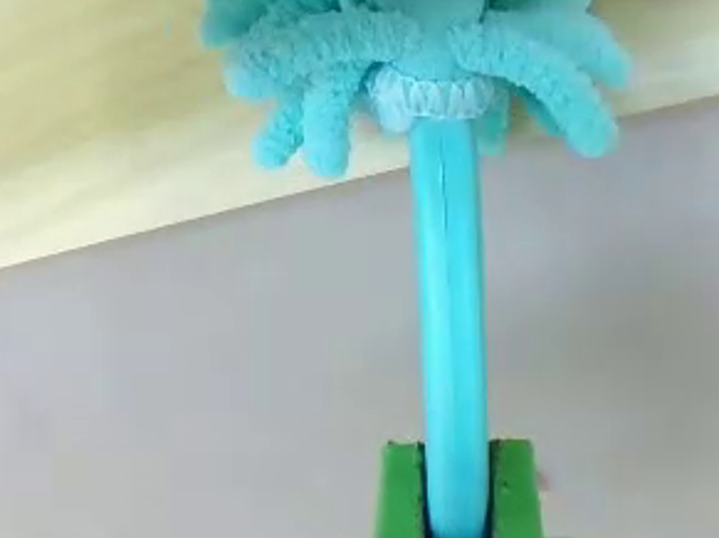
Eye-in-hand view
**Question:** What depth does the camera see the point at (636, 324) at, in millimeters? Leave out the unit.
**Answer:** 328

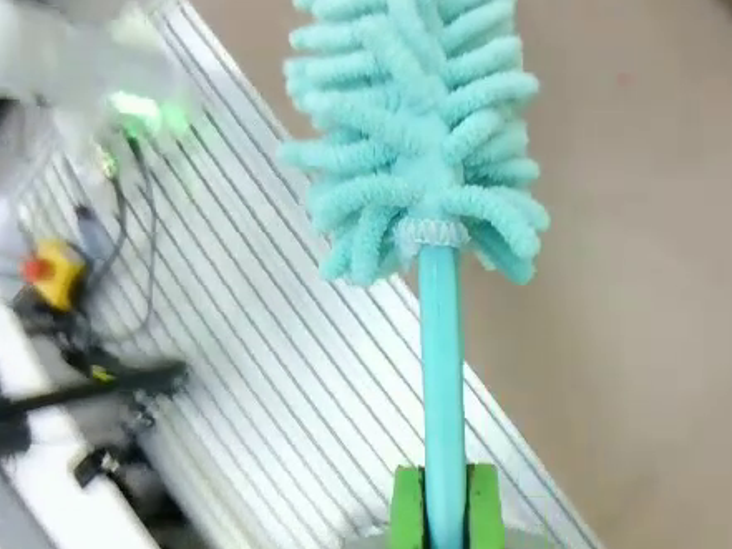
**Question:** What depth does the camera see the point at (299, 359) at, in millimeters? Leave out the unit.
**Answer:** 752

